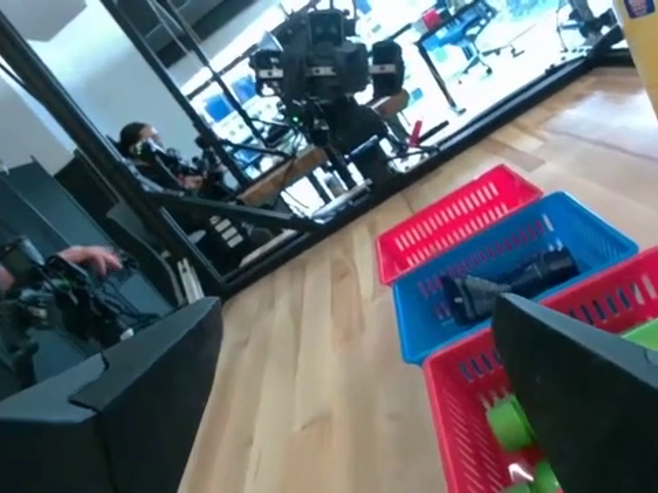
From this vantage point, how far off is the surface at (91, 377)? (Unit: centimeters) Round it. 7 centimeters
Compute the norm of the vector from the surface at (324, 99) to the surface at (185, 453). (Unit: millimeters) 541 millimeters
